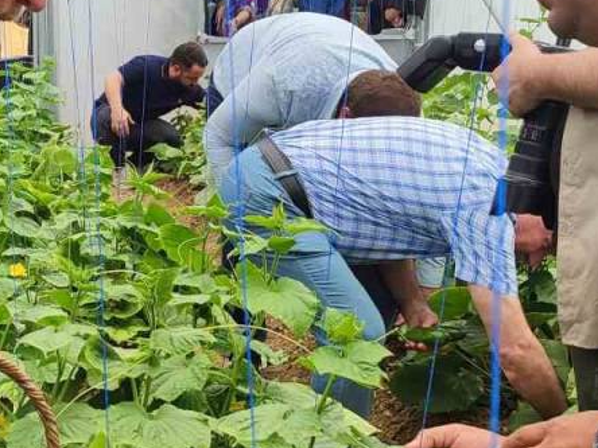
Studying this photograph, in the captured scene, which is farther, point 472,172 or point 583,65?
point 472,172

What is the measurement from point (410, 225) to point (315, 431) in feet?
4.68

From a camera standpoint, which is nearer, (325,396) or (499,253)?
(325,396)

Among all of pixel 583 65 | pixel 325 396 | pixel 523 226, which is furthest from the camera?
pixel 523 226

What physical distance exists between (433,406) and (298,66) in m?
1.21

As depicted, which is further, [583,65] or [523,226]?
[523,226]

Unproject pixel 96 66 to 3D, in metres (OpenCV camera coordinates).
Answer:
(-1.62, -1.26, 9.85)

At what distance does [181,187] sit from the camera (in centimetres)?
819

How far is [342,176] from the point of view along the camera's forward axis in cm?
337

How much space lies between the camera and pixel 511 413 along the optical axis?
4222 mm

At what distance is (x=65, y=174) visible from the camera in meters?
5.42

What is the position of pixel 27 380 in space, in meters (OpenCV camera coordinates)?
(-0.41, 0.23, 1.81)

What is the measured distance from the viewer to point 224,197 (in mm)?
3676

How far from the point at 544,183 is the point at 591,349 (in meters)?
0.45

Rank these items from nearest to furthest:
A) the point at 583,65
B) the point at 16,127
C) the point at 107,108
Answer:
the point at 583,65, the point at 16,127, the point at 107,108

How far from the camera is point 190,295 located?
276 centimetres

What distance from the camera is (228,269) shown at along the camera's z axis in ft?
12.2

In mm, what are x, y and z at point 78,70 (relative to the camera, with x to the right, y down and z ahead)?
(-1805, -1258, 10079)

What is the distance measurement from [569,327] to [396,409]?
1.85 metres

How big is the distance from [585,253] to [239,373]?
2.43 feet

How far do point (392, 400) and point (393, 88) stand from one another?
1193 mm

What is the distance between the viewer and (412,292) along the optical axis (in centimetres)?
403

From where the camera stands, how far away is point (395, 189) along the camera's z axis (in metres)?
3.32
